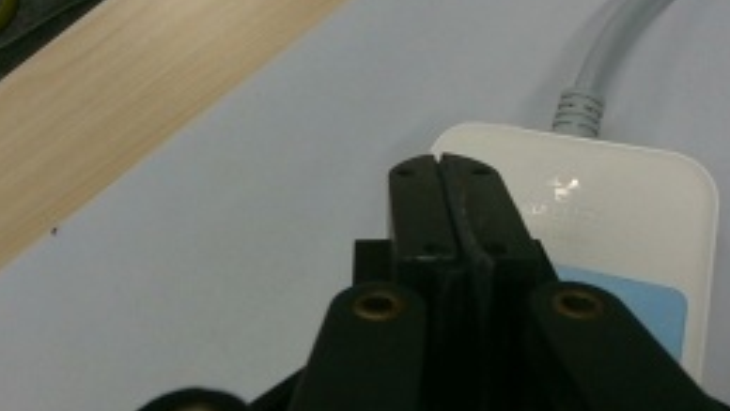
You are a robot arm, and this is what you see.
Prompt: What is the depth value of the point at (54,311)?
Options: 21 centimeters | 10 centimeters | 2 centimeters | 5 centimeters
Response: 21 centimeters

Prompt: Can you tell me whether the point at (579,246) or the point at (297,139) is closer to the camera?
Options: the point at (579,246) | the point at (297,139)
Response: the point at (579,246)

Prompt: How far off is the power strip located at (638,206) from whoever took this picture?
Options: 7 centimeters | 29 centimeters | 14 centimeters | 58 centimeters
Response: 14 centimeters

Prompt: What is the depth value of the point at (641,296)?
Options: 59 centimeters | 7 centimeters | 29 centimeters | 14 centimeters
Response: 14 centimeters

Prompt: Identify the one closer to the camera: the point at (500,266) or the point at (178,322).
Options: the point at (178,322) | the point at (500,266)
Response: the point at (500,266)

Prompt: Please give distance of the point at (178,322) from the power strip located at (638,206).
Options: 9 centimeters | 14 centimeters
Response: 14 centimeters

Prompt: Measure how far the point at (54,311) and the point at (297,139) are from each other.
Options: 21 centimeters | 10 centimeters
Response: 10 centimeters

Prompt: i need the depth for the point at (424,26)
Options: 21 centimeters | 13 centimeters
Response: 21 centimeters

